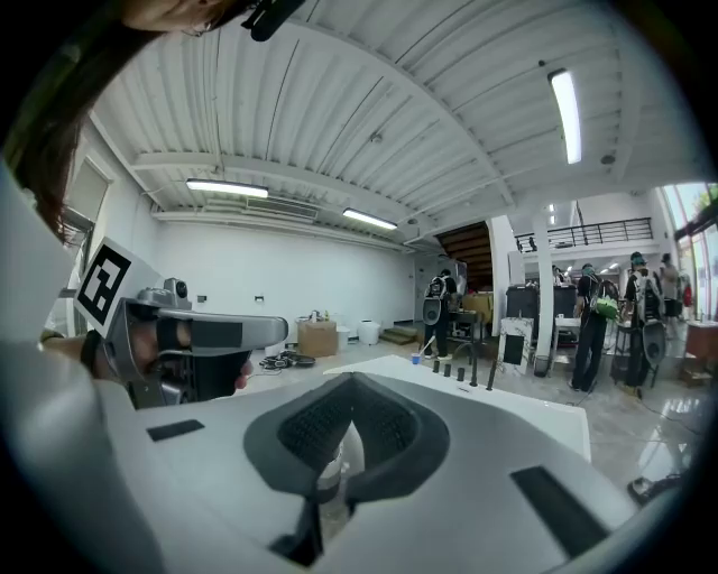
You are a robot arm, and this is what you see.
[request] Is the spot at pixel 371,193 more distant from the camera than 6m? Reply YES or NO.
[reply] NO
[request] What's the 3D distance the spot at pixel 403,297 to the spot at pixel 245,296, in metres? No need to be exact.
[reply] 4.3
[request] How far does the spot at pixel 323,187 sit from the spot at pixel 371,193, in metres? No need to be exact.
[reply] 0.9
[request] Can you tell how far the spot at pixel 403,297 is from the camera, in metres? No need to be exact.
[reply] 5.2
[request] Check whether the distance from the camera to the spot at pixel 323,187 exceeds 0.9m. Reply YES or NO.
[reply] YES
